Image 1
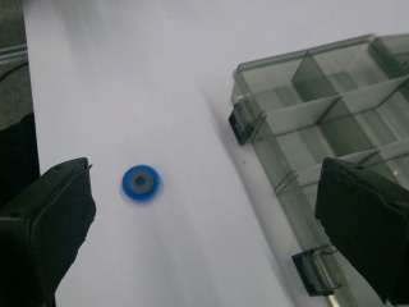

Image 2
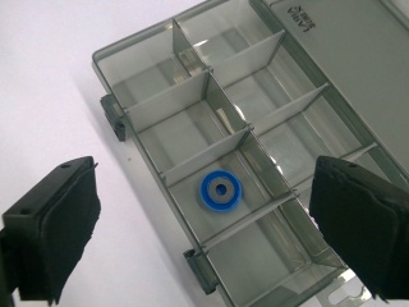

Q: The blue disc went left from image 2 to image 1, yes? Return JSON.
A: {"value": "yes"}
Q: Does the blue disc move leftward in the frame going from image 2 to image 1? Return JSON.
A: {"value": "yes"}
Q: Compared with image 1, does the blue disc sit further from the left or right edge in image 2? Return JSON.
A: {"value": "left"}
